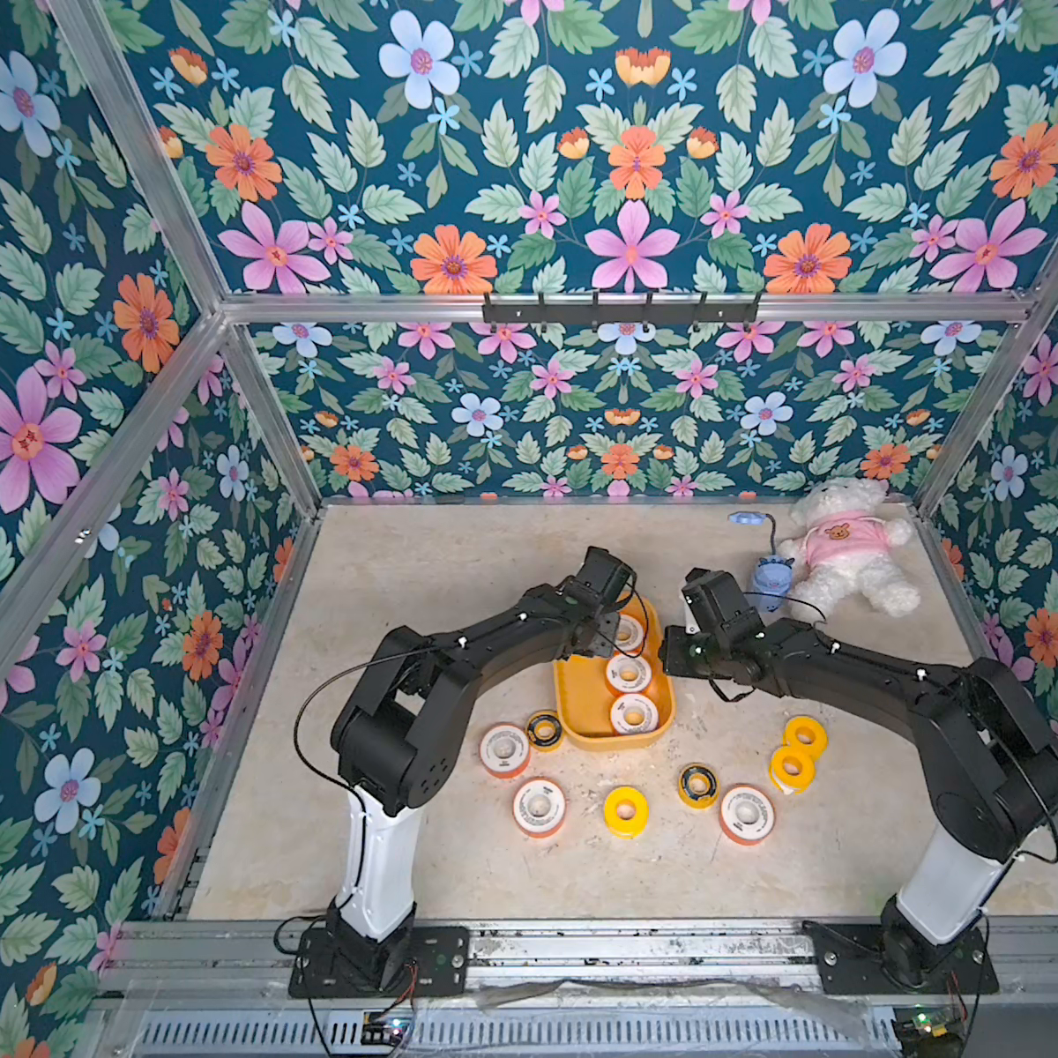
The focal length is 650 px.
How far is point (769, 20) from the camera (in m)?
0.698
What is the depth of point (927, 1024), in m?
0.725
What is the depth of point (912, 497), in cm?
124.5
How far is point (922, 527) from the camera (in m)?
1.229
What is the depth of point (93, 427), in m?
0.745
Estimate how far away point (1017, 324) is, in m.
0.957
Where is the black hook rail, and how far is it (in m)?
(539, 314), 0.937 m
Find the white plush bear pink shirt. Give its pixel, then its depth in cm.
(844, 542), 105.9 cm
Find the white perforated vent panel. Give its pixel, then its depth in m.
(659, 1035), 0.712 m
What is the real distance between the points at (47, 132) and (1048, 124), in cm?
113.1
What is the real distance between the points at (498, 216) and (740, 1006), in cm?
101.0
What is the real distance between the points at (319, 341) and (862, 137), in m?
0.804
